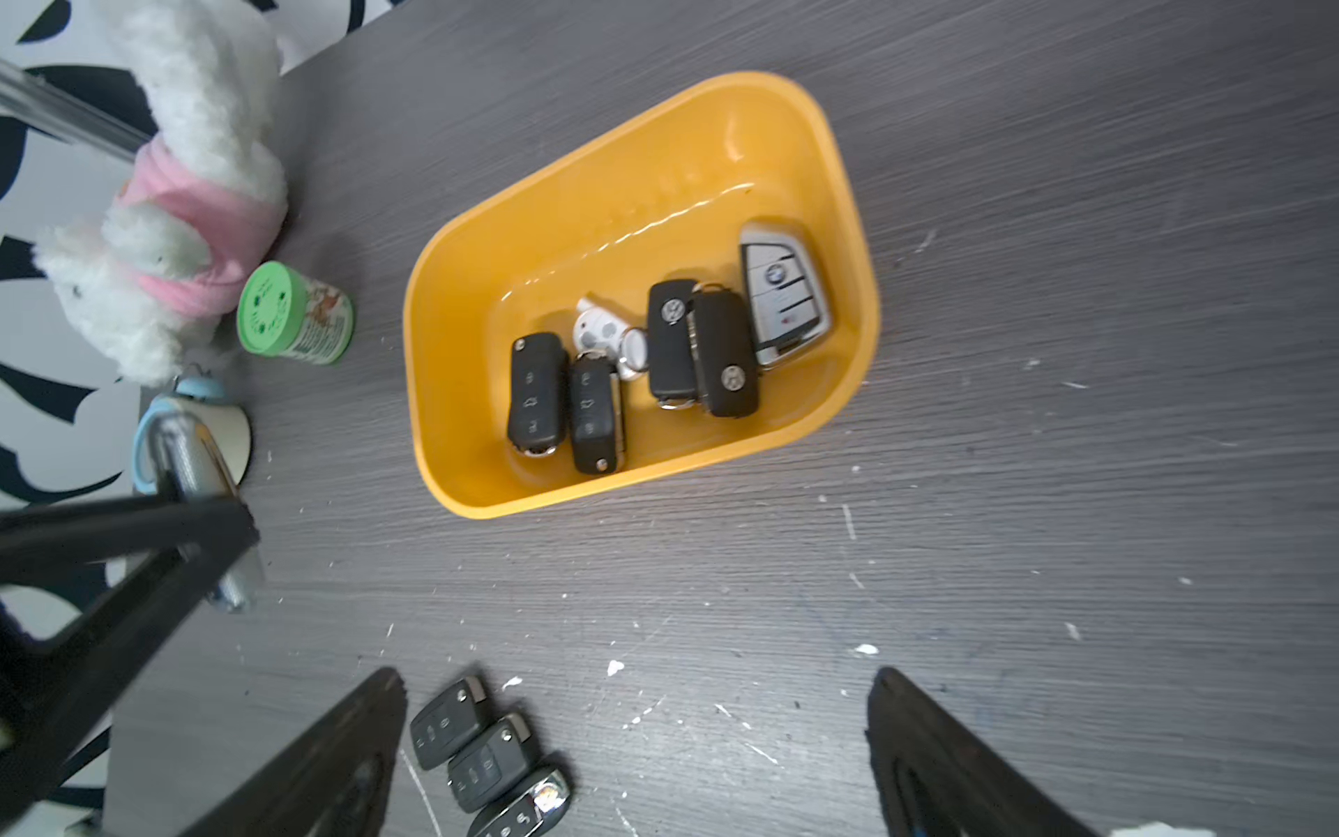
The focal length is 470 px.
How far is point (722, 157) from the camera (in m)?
0.253
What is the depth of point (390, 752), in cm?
8.8
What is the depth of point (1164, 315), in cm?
19.5
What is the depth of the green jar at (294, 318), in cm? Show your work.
True span ≈ 6.3 cm
Edge pixels: (277, 357), (313, 279)
Apparent span = √((313 - 277)² + (357 - 279)²) = 86 px
Depth = focal length · true span / apparent span = 470 · 6.3 / 86 = 34.4 cm
